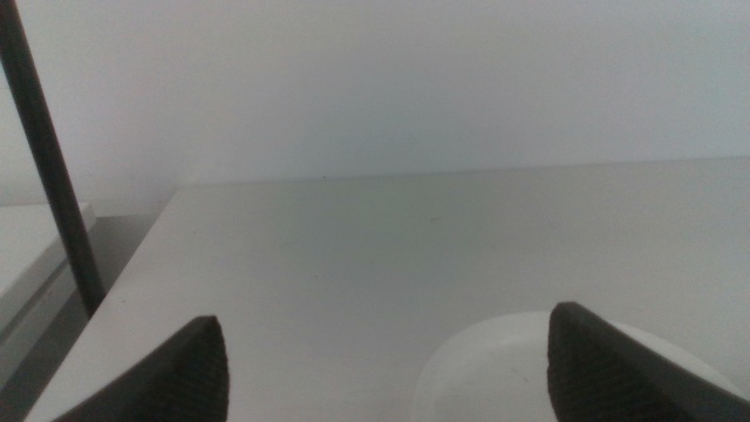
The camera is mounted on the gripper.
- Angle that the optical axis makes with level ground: 25°
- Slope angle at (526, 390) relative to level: 1°
